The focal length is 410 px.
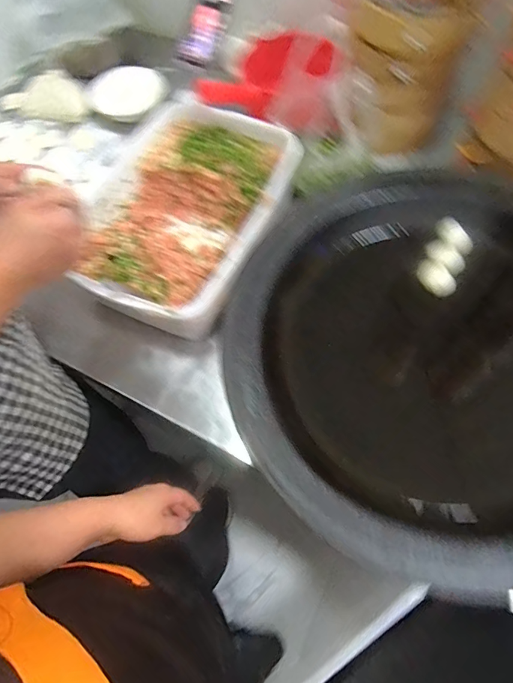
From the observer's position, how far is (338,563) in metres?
1.084

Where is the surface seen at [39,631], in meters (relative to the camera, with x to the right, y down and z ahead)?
(-0.114, 0.152, 0.215)

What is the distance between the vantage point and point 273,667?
100.6cm

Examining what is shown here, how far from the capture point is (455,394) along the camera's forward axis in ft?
1.932

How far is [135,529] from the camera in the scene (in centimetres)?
45.6

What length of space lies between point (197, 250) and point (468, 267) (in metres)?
0.424

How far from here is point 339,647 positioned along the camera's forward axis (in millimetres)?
1001

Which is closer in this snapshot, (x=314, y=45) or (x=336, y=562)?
(x=314, y=45)

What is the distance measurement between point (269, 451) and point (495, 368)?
0.346m

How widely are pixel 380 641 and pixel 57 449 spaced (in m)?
0.800

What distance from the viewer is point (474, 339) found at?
1.975ft

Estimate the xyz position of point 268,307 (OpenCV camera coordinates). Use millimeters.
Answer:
(17, -49, 589)

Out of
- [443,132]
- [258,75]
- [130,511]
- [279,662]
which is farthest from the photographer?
[279,662]

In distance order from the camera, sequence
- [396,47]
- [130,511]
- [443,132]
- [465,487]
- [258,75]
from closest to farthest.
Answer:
[130,511], [465,487], [396,47], [443,132], [258,75]

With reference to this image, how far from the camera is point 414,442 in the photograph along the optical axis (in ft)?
1.878

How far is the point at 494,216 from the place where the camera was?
0.616 meters

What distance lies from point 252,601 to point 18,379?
0.898 metres

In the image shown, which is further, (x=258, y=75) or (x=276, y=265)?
(x=258, y=75)

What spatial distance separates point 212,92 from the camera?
69.4cm

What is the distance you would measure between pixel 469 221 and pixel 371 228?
0.146 metres

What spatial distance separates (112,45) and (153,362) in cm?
68.3

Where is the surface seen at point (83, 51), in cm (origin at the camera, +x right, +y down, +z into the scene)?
(-33.9, -57.0, 80.2)
